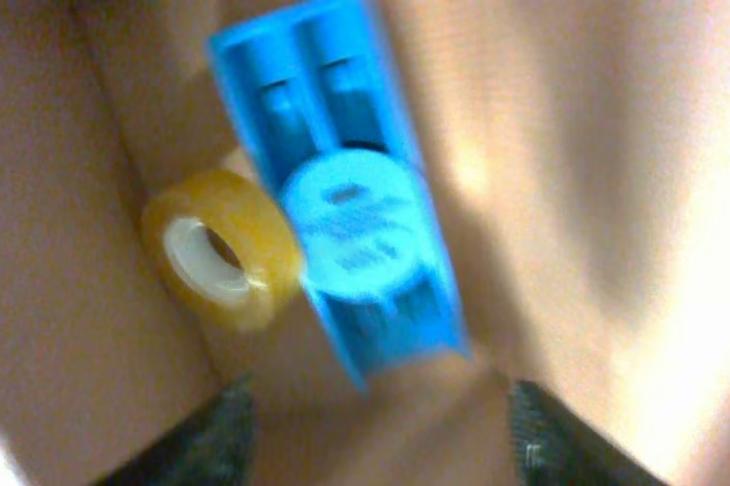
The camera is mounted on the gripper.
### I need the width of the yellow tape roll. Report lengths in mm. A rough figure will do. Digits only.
57

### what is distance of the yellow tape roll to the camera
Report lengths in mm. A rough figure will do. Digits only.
163

